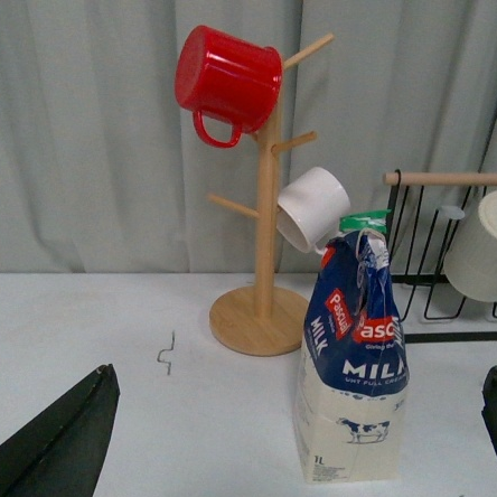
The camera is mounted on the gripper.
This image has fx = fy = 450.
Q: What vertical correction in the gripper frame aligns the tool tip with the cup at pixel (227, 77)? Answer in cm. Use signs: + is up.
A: 3
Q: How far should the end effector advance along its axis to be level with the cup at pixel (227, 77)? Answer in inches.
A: 12
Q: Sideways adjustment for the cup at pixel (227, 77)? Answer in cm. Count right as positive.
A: -3
